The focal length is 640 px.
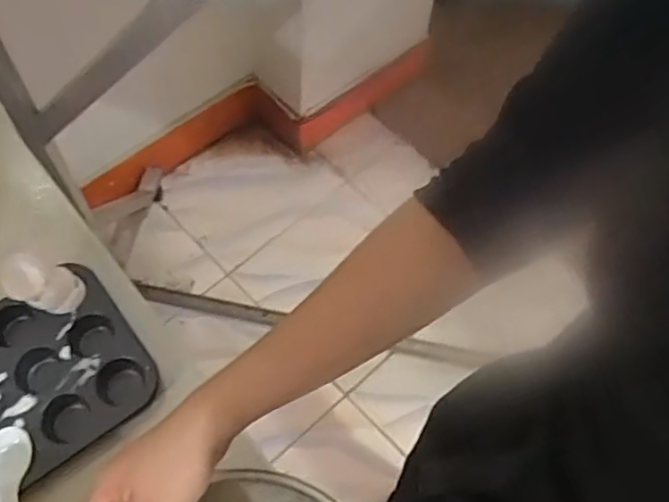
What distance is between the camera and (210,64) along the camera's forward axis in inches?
55.01

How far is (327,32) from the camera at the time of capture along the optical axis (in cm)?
137.8

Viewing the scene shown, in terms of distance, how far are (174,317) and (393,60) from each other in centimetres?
81.2

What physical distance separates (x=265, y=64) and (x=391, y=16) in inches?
11.85

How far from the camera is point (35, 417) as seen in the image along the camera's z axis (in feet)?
1.87

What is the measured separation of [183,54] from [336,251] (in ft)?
1.88

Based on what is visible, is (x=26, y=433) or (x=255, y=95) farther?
(x=255, y=95)

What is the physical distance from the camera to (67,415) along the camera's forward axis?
588 millimetres

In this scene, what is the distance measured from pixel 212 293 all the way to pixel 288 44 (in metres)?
0.59

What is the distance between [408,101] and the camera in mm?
1676

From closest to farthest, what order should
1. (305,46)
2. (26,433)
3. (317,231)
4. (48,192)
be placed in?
1. (26,433)
2. (48,192)
3. (305,46)
4. (317,231)

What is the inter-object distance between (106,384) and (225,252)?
899mm

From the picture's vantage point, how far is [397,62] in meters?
1.61

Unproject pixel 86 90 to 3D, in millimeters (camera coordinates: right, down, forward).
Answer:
(-345, -223, 866)

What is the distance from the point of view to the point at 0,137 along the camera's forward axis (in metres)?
0.78

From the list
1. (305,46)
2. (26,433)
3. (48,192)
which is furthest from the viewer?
(305,46)

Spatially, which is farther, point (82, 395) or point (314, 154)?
point (314, 154)

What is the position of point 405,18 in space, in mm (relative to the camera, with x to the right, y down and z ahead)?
(157, -527, 1508)

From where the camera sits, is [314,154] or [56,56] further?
[314,154]

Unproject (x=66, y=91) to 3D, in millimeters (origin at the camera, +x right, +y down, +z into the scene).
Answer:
(-375, -223, 870)

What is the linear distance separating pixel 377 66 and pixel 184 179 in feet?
1.79

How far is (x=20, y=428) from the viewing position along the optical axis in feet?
1.85

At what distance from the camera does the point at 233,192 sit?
1580 millimetres
